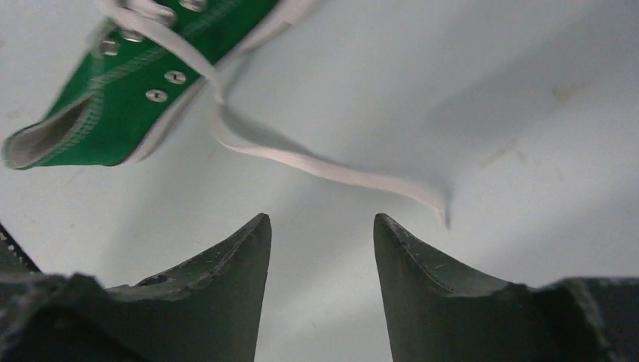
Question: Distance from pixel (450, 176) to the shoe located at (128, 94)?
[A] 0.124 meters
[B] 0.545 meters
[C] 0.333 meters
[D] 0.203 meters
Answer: D

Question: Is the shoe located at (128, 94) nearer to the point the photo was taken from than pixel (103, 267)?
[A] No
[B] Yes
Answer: B

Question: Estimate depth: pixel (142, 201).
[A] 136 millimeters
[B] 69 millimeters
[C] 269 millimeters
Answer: C

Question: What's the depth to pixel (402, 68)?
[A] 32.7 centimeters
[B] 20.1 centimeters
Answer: B

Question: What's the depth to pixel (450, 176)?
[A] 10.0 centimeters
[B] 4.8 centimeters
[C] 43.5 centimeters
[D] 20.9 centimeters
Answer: D

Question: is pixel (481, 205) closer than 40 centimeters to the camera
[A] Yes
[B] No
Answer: A

